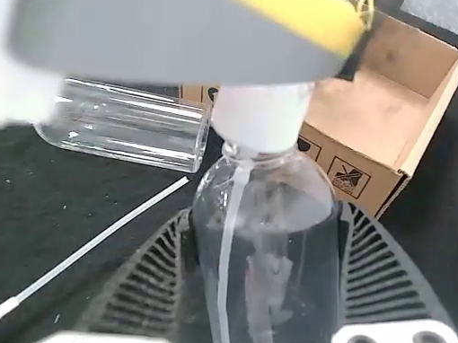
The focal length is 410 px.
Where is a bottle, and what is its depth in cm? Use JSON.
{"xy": [265, 215], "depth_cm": 11.1}
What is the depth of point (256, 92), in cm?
9.4
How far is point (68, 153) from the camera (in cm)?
23.8
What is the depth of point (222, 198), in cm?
11.3
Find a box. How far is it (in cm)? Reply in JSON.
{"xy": [368, 128], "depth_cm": 30.1}
